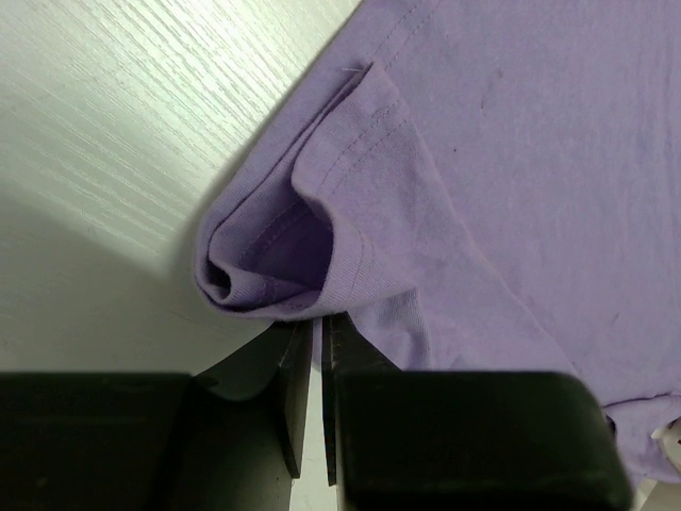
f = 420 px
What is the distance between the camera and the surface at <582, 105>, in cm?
Roughly 21.2 centimetres
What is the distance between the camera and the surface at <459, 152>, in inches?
Roughly 7.0 inches
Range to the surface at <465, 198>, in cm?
Roughly 18.8 centimetres
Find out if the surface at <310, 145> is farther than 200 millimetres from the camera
No
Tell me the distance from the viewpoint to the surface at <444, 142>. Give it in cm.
Roughly 17.0 centimetres
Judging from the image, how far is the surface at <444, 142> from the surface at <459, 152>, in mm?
Roughly 11 millimetres
